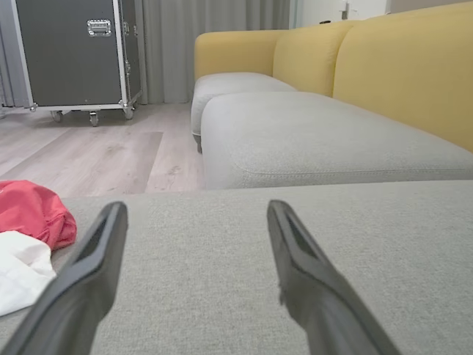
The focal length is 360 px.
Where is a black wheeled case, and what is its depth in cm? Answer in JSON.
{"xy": [70, 14], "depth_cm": 243.9}
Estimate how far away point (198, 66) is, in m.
2.900
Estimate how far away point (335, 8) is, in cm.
241.7
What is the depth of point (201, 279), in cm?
30.7
